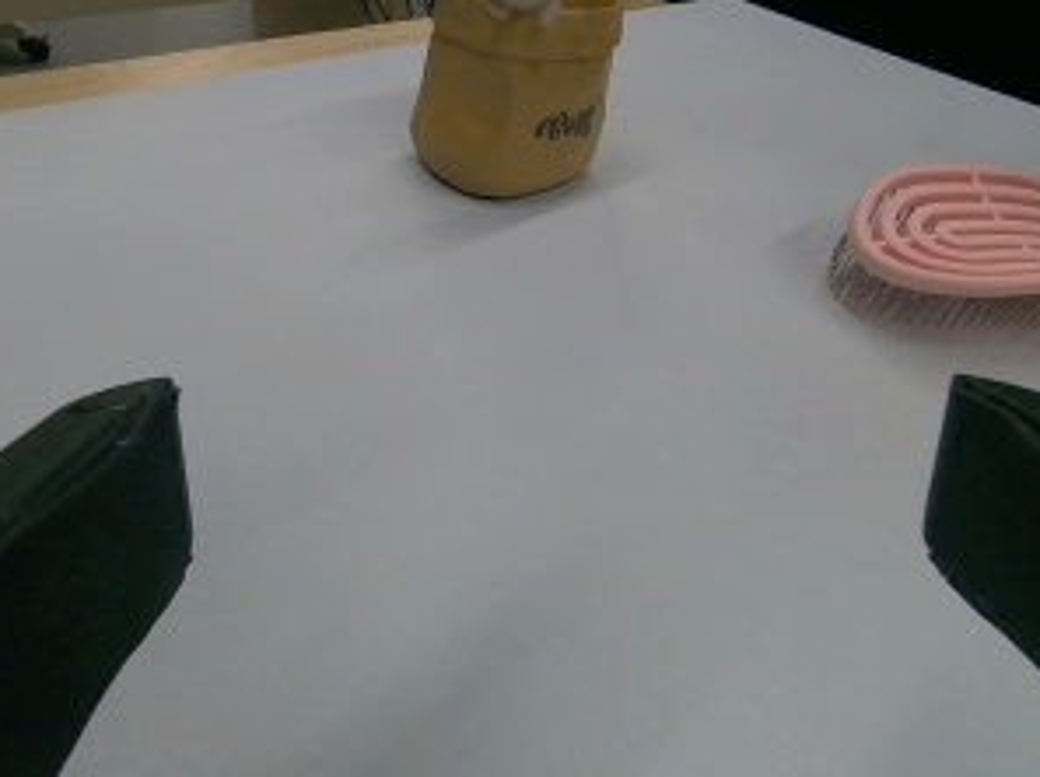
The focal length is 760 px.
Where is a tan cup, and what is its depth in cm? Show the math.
Position in the image: (509, 103)
Opposite edges: (425, 64), (604, 98)
Span in pixels = √((604 − 425)² + (98 − 64)²) = 182 px
True span ≈ 7.5 cm
Distance from the camera = focal length × true span ÷ span in pixels = 760 × 7.5 ÷ 182 = 31.3 cm
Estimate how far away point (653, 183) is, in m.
0.358
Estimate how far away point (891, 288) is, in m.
0.296
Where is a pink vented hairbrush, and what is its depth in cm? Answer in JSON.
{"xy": [975, 253], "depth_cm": 27.5}
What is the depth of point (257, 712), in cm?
15.2
